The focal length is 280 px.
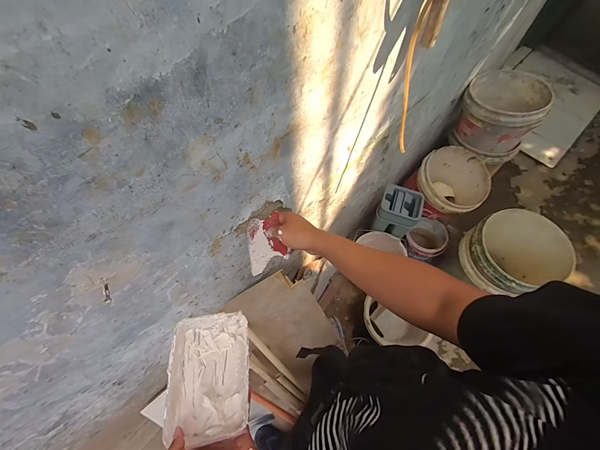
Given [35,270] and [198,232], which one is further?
[198,232]

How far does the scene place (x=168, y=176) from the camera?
0.37 meters

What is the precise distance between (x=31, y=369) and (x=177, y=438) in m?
0.27

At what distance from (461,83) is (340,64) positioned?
3.374 feet

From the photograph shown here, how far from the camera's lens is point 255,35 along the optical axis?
1.077ft

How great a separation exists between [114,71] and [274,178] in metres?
0.36

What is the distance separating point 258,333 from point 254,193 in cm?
61.3

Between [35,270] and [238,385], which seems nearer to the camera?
[35,270]

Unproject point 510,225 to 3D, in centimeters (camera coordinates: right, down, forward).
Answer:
(86.8, 0.0, 118.6)

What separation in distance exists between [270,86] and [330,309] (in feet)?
4.14

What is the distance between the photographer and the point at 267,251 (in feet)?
1.92

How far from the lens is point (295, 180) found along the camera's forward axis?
26.32 inches

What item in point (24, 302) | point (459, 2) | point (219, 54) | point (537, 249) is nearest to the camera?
point (219, 54)

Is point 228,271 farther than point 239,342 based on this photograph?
Yes

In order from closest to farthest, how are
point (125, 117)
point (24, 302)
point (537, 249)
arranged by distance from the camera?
point (125, 117), point (24, 302), point (537, 249)

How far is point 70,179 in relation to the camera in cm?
28.1

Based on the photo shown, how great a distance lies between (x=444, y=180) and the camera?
1.57 m

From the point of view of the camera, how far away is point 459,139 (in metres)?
1.46

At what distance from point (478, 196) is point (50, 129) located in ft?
5.48

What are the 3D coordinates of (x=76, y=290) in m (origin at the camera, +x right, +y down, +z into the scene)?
(-0.316, 0.091, 0.391)

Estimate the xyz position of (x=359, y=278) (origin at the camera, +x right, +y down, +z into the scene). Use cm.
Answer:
(9.6, 8.6, 46.3)

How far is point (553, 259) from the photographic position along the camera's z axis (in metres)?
1.15

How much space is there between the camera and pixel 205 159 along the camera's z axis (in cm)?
40.4
